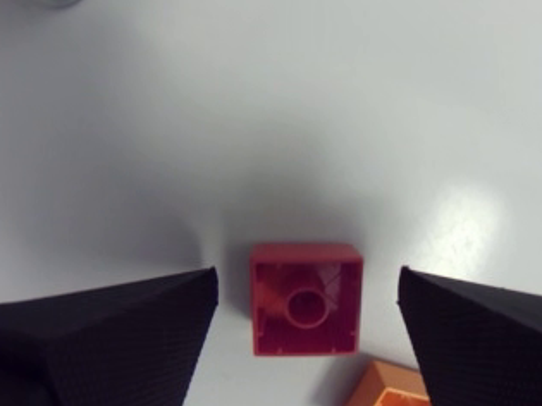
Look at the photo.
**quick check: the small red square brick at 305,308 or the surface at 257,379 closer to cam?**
The small red square brick at 305,308, by the look of it.

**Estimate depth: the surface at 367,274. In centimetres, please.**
Estimated at 13.1 centimetres.

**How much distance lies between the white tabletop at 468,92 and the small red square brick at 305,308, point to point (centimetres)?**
About 9.3 centimetres apart.

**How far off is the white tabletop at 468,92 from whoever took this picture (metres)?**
Maybe 0.122 metres.

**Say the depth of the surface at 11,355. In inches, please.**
Maybe 1.8 inches.

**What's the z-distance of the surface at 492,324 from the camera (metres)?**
It's 0.060 metres away.

